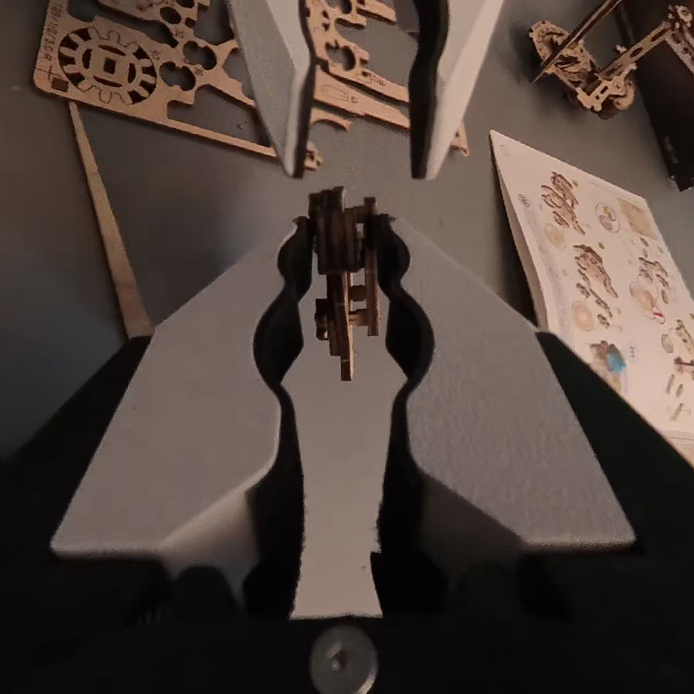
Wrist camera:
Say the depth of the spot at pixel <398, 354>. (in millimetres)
109 mm
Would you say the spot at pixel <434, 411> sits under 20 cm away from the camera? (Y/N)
Y
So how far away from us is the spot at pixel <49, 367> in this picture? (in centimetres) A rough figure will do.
15 cm
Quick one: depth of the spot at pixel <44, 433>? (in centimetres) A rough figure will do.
8 cm
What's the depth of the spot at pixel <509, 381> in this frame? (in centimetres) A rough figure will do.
9 cm
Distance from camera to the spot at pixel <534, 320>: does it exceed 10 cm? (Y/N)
Y
